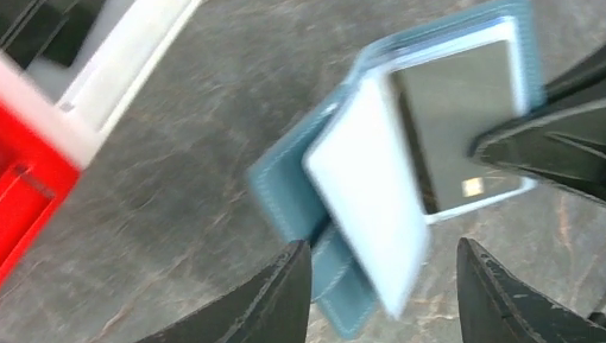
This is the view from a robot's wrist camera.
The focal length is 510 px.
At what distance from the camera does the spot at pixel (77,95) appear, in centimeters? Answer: 23 cm.
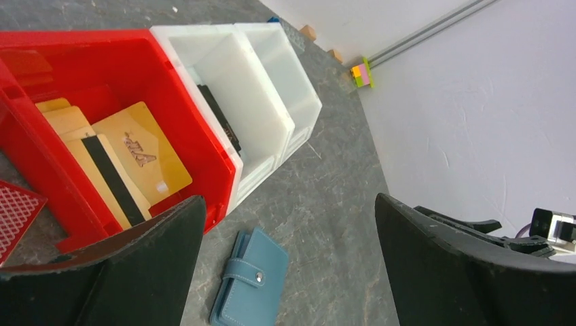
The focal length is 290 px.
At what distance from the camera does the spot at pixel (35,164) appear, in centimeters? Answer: 19 cm.
